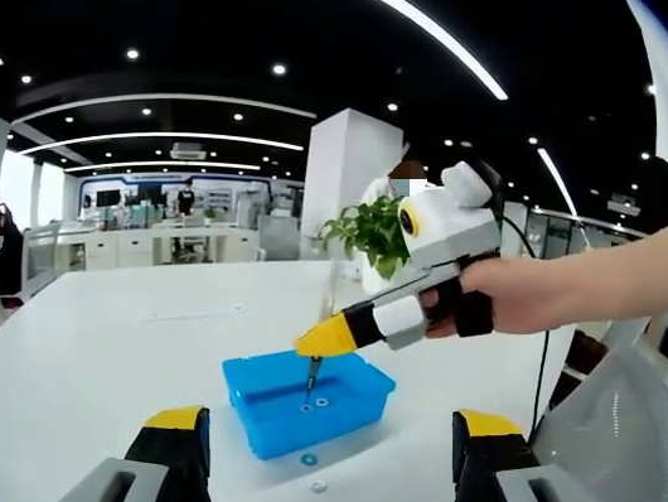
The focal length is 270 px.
Am I right that point x=224, y=399 is closer to the camera than point x=252, y=233, or not?
Answer: Yep
Please report the distance between the lens and point x=282, y=115. Roughly is fine.
Answer: That's 12 ft.
Need depth of point x=151, y=183 from the camera. Roughly is fine.
Answer: 14 ft or so.
depth of point x=546, y=159
Roughly is fine.
Answer: I'd say 9 ft.
Is point x=456, y=144 more than 21 ft from where the picture was taken?
Answer: Nope
